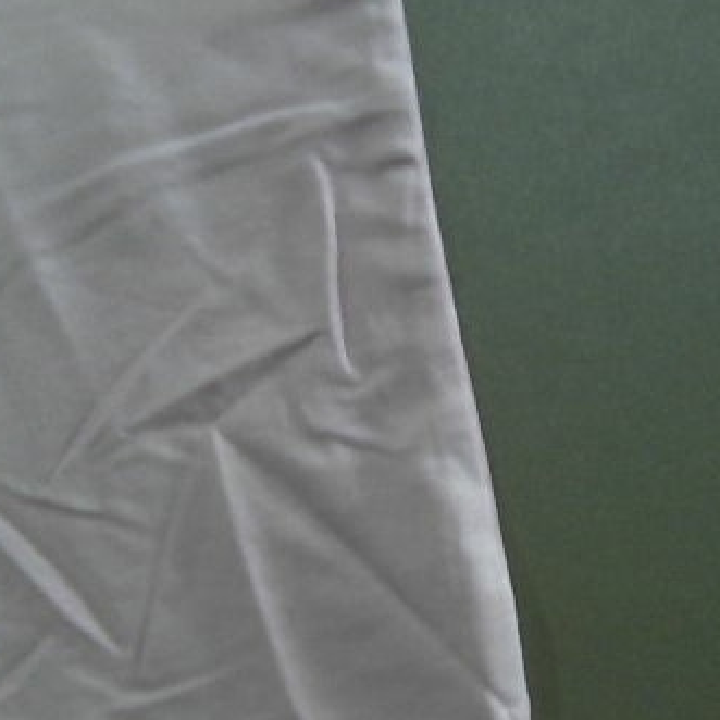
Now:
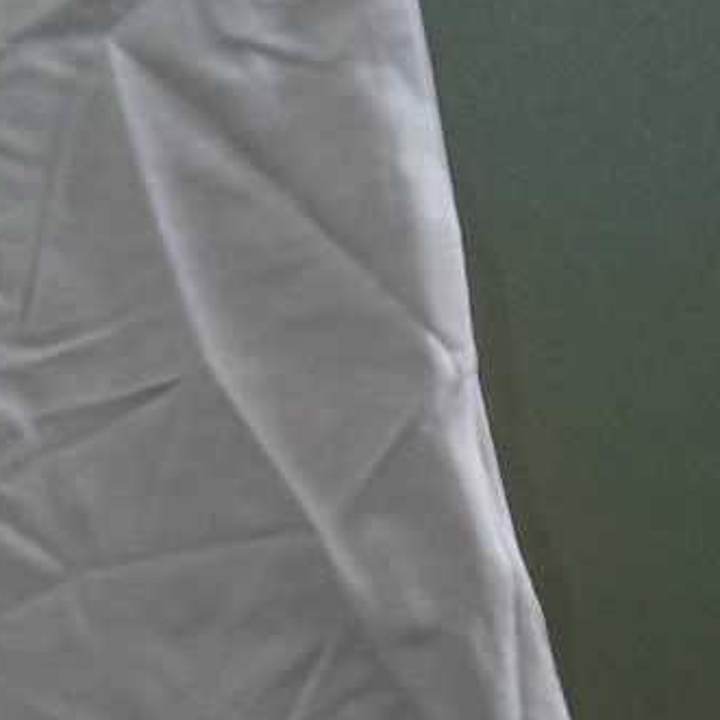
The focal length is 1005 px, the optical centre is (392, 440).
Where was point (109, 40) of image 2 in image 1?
[213, 429]
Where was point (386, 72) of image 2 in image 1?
[448, 462]
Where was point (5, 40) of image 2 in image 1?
[125, 429]
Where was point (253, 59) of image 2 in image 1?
[335, 448]
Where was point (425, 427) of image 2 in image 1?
out of view
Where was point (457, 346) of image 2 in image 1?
[513, 702]
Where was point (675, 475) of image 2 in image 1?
out of view
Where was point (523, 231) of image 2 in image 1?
[566, 598]
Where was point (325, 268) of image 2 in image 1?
[396, 628]
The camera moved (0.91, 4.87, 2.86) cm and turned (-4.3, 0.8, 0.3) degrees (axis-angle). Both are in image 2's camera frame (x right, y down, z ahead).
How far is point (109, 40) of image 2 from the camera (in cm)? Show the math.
Match in image 1: (213, 429)
Lens distortion: small
Without the rotation = (213, 429) rotated by (4.3, -0.8, -0.3) degrees = (198, 354)
Parallax in y = 354 - 40 = 314 px
Pixels from centre = 354 - 440 = -86 px
Depth = (focal length · move down - pixels from centre · move ahead) / parallax = (1005 · 4.87 - (-86) · 2.86) / 314 = (4894.35 - (-245.96)) / 314 = 5140.31 / 314 = 16.4 cm
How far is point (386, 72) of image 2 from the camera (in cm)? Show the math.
Match in image 1: (448, 462)
Lens distortion: small
Without the rotation = (448, 462) rotated by (4.3, -0.8, -0.3) degrees = (434, 386)
Parallax in y = 386 - 72 = 314 px
Pixels from centre = 386 - 440 = -54 px
Depth = (focal length · move down - pixels from centre · move ahead) / parallax = (1005 · 4.87 - (-54) · 2.86) / 314 = (4894.35 - (-154.44)) / 314 = 5048.79 / 314 = 16.1 cm
